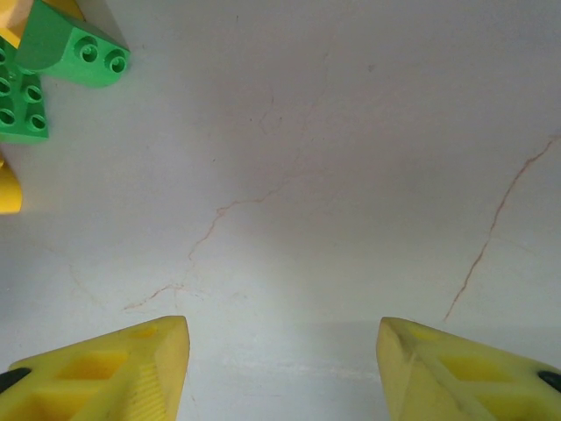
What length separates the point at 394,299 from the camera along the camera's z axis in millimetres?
135

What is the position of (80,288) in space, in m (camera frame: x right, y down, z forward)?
(-0.115, 0.045, 0.198)

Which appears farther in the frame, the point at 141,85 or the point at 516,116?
the point at 141,85

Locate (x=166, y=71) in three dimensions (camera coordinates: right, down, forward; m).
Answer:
(-0.054, -0.067, 0.166)

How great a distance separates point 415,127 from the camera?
0.127 metres

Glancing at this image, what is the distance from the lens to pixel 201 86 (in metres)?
0.159

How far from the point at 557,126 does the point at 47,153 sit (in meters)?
0.244

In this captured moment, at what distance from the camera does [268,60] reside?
0.146m

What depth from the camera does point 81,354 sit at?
0.230 ft

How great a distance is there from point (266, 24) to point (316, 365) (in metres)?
0.148

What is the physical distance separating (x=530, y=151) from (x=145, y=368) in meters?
0.131

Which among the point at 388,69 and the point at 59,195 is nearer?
the point at 388,69

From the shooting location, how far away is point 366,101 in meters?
0.133

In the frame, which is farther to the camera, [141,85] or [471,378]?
[141,85]

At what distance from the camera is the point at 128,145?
7.00 inches

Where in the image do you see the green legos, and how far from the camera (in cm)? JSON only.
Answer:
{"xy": [74, 48], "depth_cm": 14.9}

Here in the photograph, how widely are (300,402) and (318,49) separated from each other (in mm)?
151

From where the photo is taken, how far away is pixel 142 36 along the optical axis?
17.0cm
